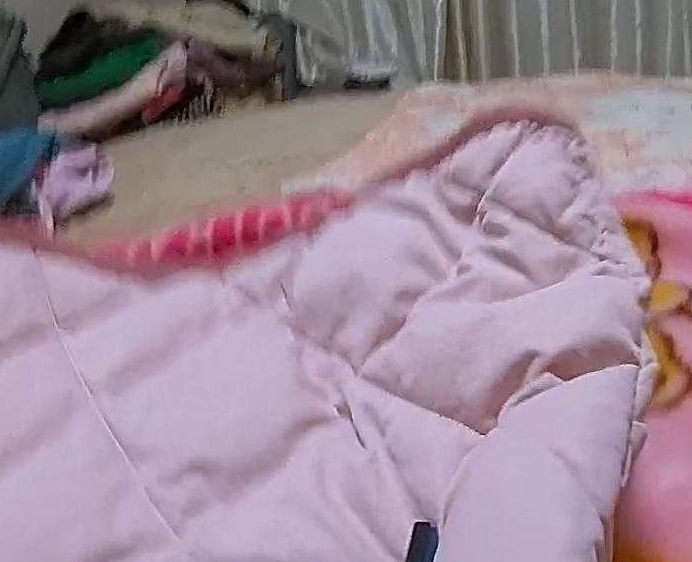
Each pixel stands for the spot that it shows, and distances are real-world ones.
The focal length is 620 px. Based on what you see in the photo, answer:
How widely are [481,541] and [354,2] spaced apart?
270.4 cm

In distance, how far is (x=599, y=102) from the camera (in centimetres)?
106.6

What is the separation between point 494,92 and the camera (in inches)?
51.50

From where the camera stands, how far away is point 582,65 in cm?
233.2

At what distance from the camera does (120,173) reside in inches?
51.50

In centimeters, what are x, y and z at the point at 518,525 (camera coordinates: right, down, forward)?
(2.7, 3.8, 8.8)

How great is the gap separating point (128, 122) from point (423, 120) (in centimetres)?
125.1

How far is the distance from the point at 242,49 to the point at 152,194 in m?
1.371

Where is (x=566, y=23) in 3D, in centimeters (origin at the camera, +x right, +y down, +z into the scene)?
(83.5, -109.7, 226.5)

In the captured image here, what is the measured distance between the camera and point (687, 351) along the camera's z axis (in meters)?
0.298

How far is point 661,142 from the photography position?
28.66 inches

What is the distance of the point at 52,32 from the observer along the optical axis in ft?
7.484

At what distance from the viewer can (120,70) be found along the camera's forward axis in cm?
194.6

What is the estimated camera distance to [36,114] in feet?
6.484

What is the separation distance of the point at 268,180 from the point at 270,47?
159.9cm

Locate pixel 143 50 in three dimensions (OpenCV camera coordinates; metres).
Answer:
(-0.750, -0.831, 2.010)

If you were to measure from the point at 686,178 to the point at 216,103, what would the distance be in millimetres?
1861

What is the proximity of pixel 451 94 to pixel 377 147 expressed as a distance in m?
0.509
